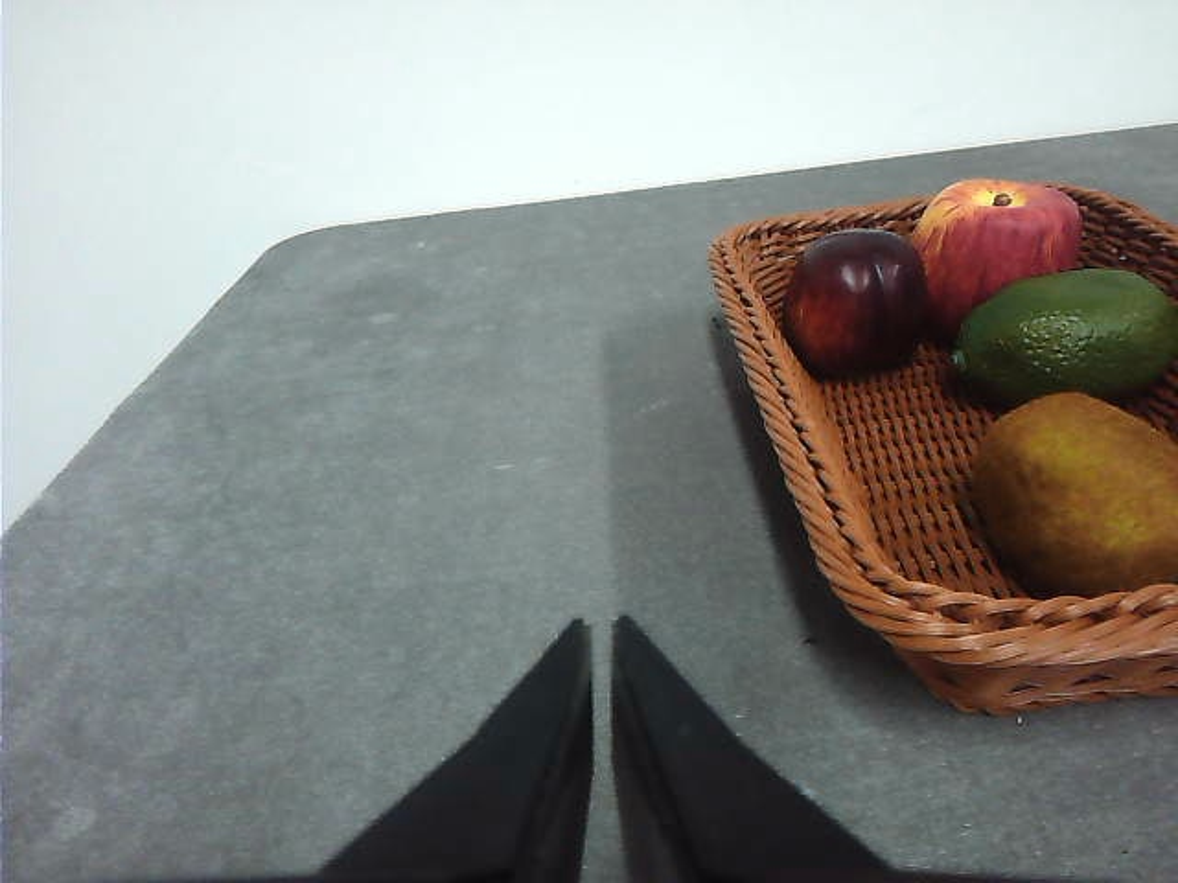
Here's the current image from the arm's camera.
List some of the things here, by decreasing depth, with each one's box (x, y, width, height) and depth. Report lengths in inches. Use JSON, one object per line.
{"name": "dark red plum", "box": [782, 230, 146, 147], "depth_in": 14.0}
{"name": "brown wicker basket", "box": [710, 184, 468, 530], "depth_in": 12.9}
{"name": "green avocado", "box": [952, 269, 226, 136], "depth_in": 12.3}
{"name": "green avocado", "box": [970, 392, 208, 204], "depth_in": 9.6}

